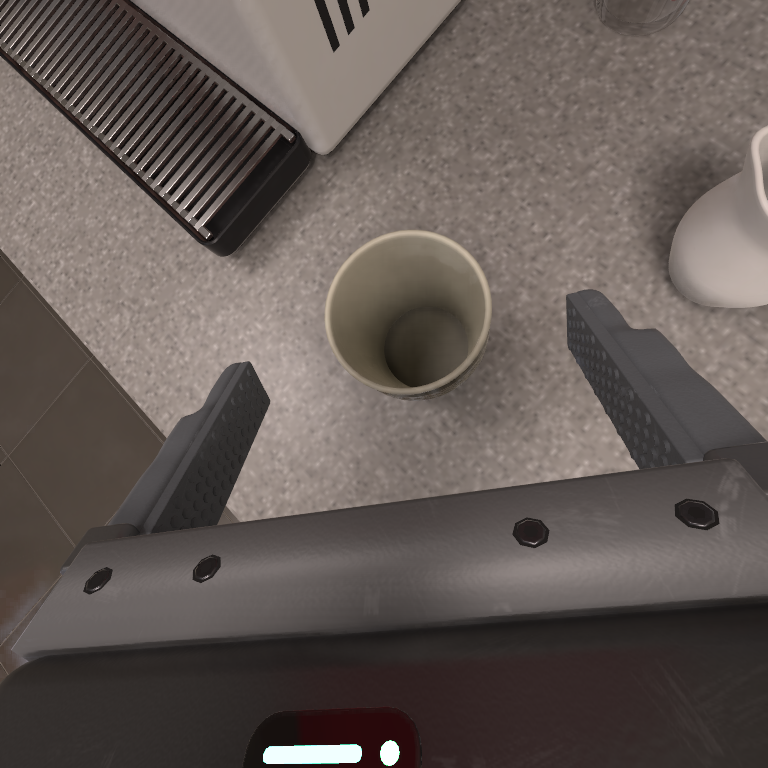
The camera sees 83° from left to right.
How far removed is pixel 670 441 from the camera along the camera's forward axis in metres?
0.082

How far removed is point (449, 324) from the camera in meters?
0.285

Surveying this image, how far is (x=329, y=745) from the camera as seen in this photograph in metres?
0.044

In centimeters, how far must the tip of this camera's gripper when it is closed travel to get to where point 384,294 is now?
11.0

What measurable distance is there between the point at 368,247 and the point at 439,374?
0.344 ft

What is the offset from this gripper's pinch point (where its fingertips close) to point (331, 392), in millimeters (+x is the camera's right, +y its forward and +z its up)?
(-47, 175, -18)

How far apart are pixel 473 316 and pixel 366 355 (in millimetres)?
64

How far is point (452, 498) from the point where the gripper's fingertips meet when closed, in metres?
0.091

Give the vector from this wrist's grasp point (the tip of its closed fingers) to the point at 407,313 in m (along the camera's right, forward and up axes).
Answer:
(0.009, 0.137, 0.037)

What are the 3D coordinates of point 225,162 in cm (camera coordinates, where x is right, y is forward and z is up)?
(-11.9, 32.5, 16.7)

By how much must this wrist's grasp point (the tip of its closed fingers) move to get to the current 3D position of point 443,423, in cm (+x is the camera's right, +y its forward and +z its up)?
(3.6, 15.5, -3.9)

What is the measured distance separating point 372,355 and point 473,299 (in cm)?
7.1

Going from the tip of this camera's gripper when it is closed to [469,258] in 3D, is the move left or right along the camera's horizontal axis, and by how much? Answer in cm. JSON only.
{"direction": "right", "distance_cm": 3.2}

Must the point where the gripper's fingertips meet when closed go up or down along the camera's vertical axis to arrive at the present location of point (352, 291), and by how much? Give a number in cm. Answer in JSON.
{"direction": "up", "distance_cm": 3.7}

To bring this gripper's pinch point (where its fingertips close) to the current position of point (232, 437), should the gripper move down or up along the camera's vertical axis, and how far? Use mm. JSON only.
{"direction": "down", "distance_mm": 28}

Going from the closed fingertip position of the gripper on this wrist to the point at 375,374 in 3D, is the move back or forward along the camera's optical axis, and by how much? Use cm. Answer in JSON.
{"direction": "forward", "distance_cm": 8.2}

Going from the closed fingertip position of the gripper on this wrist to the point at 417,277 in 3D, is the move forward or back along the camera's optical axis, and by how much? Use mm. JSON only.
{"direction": "forward", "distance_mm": 94}

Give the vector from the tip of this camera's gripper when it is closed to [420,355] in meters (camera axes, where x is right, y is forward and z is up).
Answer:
(0.017, 0.133, 0.008)

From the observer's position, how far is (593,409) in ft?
0.951

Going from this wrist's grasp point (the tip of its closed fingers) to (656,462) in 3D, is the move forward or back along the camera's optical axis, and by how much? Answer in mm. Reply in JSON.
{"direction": "back", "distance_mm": 63}
